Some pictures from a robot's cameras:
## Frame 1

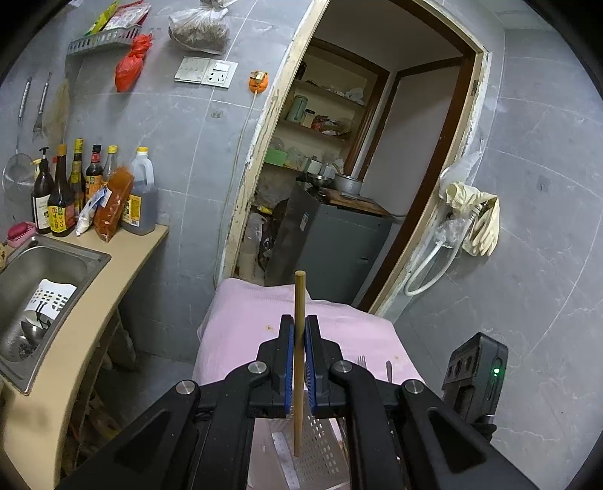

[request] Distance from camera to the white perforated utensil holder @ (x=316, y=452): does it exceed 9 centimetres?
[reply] Yes.
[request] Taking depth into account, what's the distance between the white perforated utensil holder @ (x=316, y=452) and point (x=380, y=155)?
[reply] Roughly 179.3 centimetres.
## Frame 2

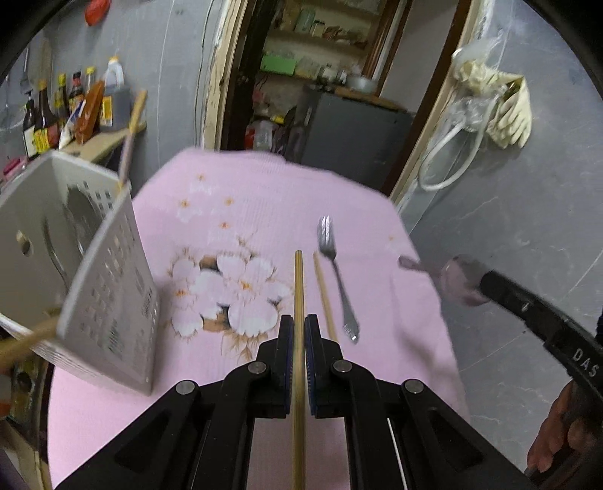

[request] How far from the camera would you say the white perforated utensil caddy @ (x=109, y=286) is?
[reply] Roughly 9.7 centimetres.
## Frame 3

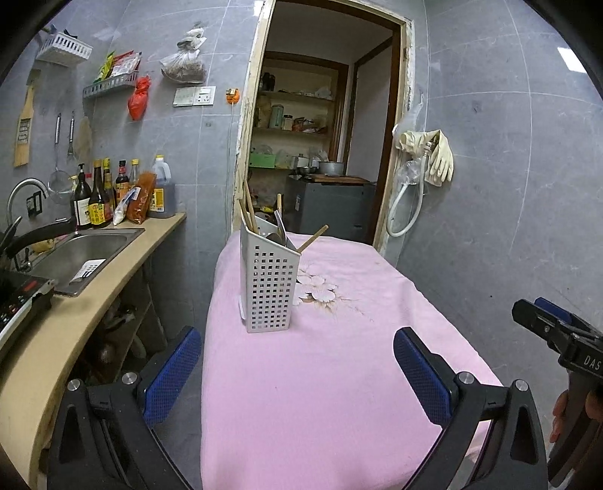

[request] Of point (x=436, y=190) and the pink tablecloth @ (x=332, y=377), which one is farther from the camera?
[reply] Point (x=436, y=190).
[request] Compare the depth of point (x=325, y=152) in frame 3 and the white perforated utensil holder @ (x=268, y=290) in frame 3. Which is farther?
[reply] Point (x=325, y=152) in frame 3.
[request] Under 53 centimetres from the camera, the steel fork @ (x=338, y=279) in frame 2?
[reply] Yes.
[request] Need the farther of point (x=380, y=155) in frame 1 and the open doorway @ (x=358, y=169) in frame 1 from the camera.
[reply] The open doorway @ (x=358, y=169) in frame 1.
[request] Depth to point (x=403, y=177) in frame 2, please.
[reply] Roughly 76.4 centimetres.
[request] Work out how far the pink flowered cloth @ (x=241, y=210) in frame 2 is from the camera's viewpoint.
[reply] Roughly 31.7 centimetres.
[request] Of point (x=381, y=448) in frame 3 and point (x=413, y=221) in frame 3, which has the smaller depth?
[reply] Point (x=381, y=448) in frame 3.
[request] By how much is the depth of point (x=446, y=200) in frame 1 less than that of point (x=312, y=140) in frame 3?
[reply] 134.1 centimetres.
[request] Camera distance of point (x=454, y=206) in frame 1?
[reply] Roughly 68.5 centimetres.
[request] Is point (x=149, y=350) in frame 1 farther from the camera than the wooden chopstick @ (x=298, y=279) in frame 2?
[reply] Yes.
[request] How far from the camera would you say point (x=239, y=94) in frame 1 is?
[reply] Roughly 50.6 centimetres.
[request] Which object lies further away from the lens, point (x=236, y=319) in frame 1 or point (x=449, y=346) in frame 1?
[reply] Point (x=449, y=346) in frame 1.
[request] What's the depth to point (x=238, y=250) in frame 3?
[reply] Roughly 58.4 centimetres.
